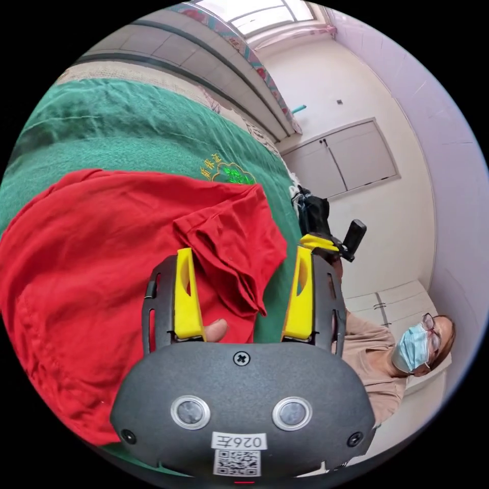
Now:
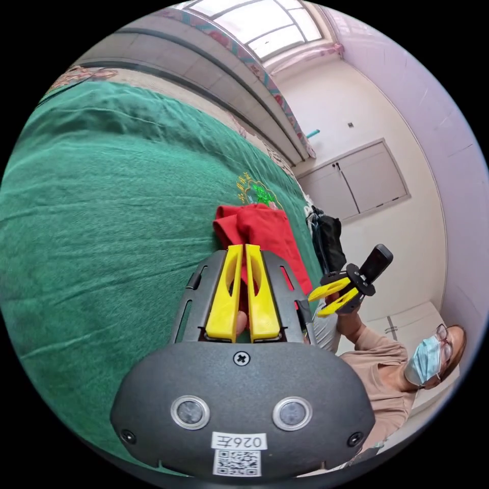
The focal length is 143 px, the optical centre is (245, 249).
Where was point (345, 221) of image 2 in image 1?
[332, 198]
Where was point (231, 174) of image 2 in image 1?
[193, 159]
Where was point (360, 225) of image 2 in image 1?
[347, 202]
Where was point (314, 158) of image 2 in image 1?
[300, 133]
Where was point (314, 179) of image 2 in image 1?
[300, 155]
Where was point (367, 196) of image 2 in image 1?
[355, 174]
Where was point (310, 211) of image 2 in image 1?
[296, 191]
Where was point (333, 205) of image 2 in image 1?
[319, 181]
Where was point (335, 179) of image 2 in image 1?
[322, 155]
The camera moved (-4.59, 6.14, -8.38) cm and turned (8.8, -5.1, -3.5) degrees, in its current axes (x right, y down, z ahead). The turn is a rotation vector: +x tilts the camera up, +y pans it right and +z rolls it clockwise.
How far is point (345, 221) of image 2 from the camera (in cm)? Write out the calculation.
In image 1: (332, 198)
Lens distortion: too large to triangulate
Depth by eye ≈ 273.1 cm
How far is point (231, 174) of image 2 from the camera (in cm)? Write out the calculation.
In image 1: (193, 159)
Lens distortion: too large to triangulate
Depth by eye ≈ 44.4 cm
